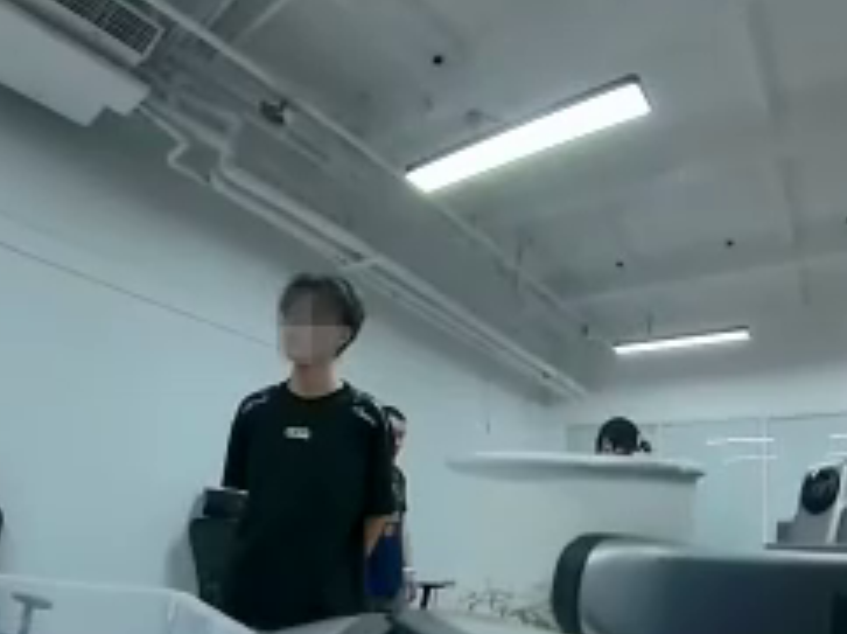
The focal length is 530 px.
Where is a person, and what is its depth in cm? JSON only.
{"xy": [313, 474], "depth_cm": 134.7}
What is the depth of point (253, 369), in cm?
321.9
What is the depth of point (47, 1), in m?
1.670
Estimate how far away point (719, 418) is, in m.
4.797
